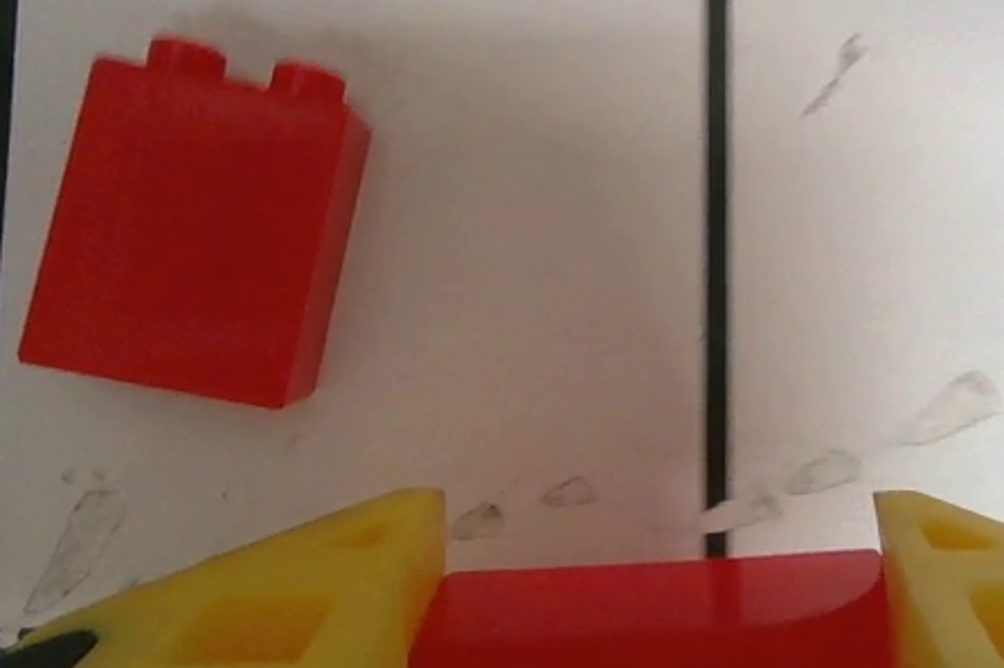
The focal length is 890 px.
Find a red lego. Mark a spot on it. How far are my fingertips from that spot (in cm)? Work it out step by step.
Where the fingertips would meet: pixel (643, 540), depth ~ 9.4 cm
Red lego: pixel (192, 262), depth ~ 10.7 cm
Ahead = object depth - fingertip depth = 10.7 - 9.4 = 1.3 cm
Right of the fingertips ~ -5.4 cm
Down from the fingertips ~ -2.9 cm
Distance = sqrt(ahead**2 + right**2 + down**2) = sqrt(1.3**2 + (-5.4)**2 + (-2.9)**2) = 6.3 cm
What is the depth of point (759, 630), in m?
0.084
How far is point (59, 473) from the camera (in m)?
0.118
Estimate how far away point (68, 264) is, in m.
0.105
